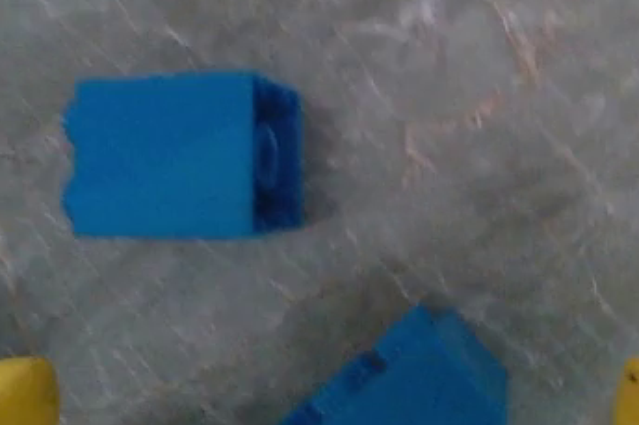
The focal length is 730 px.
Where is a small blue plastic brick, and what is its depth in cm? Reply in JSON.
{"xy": [188, 154], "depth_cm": 13.8}
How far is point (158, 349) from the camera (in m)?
0.17
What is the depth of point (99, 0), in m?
0.18
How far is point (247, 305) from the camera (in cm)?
16.6
